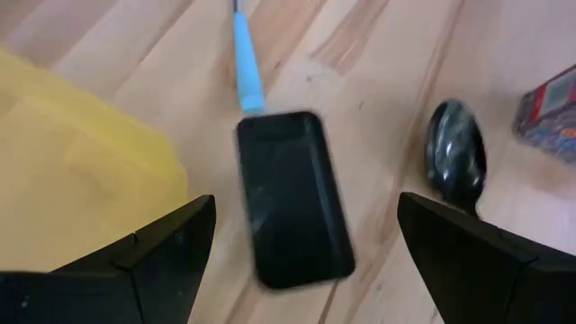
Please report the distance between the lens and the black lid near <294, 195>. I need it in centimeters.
roughly 9.3 centimeters
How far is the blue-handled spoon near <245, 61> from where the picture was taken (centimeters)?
roughly 19.1 centimeters
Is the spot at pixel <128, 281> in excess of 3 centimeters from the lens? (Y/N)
Y
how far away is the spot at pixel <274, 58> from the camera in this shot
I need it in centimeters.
roughly 20.7 centimeters
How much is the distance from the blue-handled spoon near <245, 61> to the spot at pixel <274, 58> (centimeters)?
roughly 2.6 centimeters
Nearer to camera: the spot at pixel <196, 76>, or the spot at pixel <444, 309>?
the spot at pixel <444, 309>
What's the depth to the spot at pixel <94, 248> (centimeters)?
roughly 15.8 centimeters
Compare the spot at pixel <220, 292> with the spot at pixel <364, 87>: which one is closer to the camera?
the spot at pixel <220, 292>
